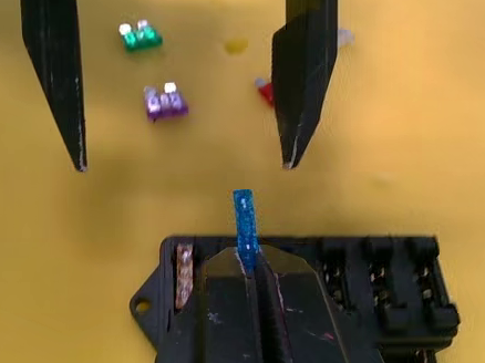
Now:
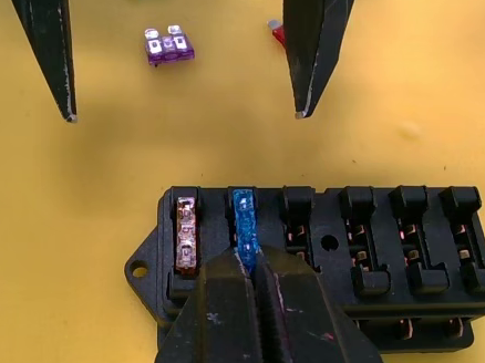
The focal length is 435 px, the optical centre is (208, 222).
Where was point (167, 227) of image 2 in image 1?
[168, 269]
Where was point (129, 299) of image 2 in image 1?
[133, 335]
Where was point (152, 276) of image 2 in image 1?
[154, 311]
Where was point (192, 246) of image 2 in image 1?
[189, 288]
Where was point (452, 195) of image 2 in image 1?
[414, 243]
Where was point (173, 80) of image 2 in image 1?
[170, 134]
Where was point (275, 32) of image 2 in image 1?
[261, 90]
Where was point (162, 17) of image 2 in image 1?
[159, 76]
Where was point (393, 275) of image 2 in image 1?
[363, 313]
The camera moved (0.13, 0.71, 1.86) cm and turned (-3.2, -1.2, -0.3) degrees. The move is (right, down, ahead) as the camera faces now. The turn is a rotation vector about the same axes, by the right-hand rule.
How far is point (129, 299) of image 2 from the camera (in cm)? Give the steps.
Same point in image 1: (133, 335)
Lens distortion: small
Without the rotation = (133, 335) rotated by (3.2, 1.2, 0.3) degrees = (143, 309)
Shift in x = 143 - 129 = 14 px
Pixels from centre = 143 - 208 = -65 px
Depth = (focal length * move right - pixels from centre * move ahead) / shift = (435 * 0.13 - (-65) * 1.86) / 14 = (56.55 - (-120.9)) / 14 = 177.45 / 14 = 12.7 cm
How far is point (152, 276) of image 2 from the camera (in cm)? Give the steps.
Same point in image 1: (154, 311)
Lens distortion: small
Without the rotation = (154, 311) rotated by (3.2, 1.2, 0.3) degrees = (163, 286)
Shift in x = 163 - 152 = 11 px
Pixels from centre = 163 - 208 = -45 px
Depth = (focal length * move right - pixels from centre * move ahead) / shift = (435 * 0.13 - (-45) * 1.86) / 11 = (56.55 - (-83.7)) / 11 = 140.25 / 11 = 12.8 cm
